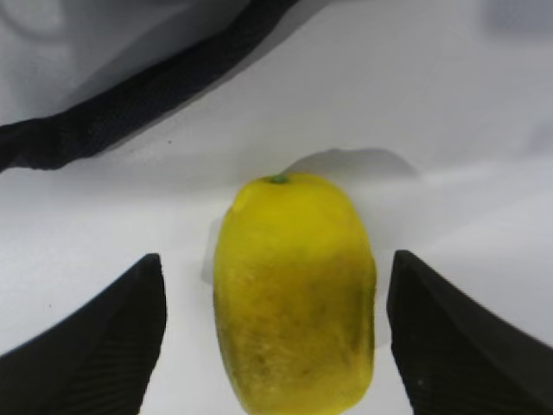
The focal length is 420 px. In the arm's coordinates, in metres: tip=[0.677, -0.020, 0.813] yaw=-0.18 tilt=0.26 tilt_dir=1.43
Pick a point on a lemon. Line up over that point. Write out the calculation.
Lemon: pixel (294, 290)
Spot straight below the gripper: (274, 280)
Offset right in the picture ≈ 0.006 m
Offset up in the picture ≈ 0.001 m
Picture right, in the arm's axes = (cos(yaw), sin(yaw)) = (cos(-0.18), sin(-0.18)) = (0.984, -0.179)
Picture up, in the arm's axes = (-sin(yaw), cos(yaw)) = (0.179, 0.984)
Move = offset right * picture right + offset up * picture up = 0.006 * (0.984, -0.179) + 0.001 * (0.179, 0.984) = (0.006, 0.000) m
New position = tip + move = (0.677, -0.020) + (0.006, 0.000) = (0.683, -0.020) m
Distance to move = sqrt(0.006^2 + 0.000^2) = 0.006 m
Already lined up (within 0.02 m)? 0.006 < 0.02, so yes
